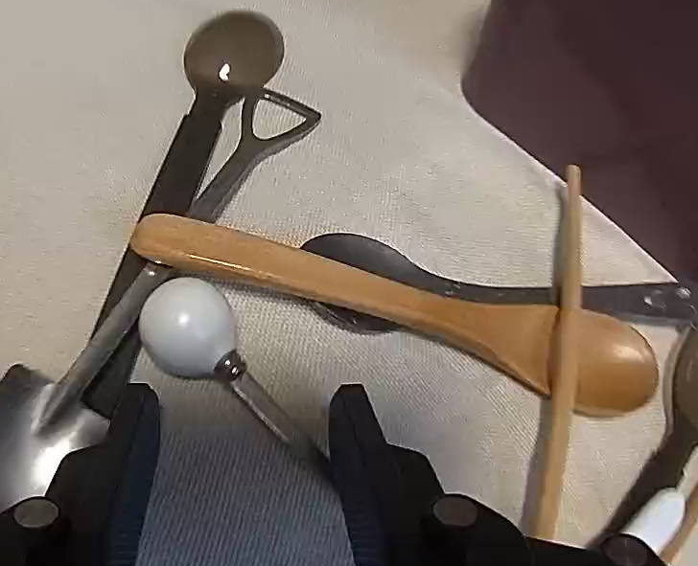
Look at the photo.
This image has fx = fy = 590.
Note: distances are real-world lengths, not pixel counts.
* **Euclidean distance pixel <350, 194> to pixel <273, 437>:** 7.3cm.
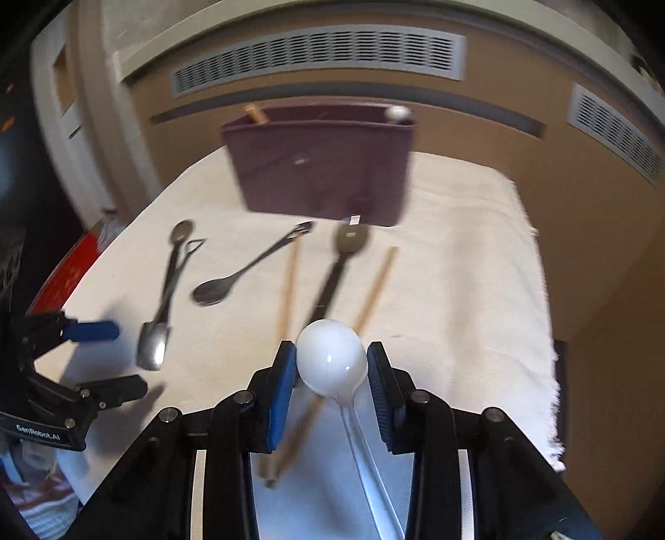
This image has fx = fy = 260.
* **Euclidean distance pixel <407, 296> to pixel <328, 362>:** 9.8cm.
